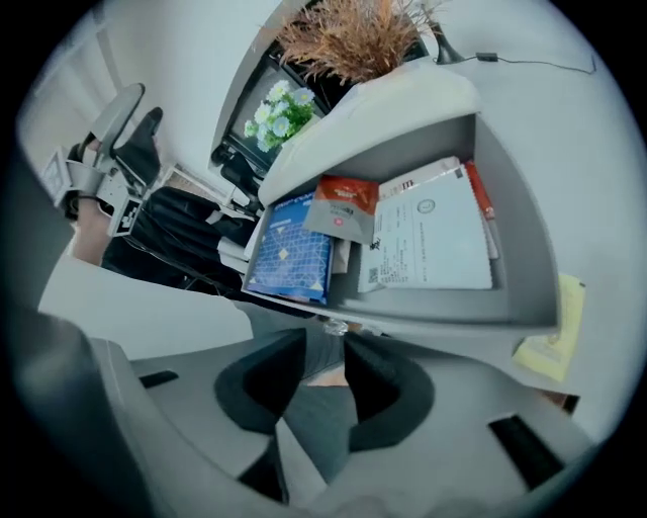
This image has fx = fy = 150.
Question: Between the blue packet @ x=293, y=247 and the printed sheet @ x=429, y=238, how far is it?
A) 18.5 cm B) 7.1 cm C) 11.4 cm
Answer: C)

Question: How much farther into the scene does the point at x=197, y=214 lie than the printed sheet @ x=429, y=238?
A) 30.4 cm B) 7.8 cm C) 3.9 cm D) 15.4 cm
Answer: A)

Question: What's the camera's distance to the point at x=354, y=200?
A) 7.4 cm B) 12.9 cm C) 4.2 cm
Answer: B)

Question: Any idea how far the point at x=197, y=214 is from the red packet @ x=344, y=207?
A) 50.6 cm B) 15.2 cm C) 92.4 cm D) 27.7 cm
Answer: A)

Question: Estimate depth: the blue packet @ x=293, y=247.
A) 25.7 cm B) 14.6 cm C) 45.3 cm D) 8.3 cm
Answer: B)

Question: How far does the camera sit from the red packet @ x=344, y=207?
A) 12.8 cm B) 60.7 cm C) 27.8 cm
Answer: A)

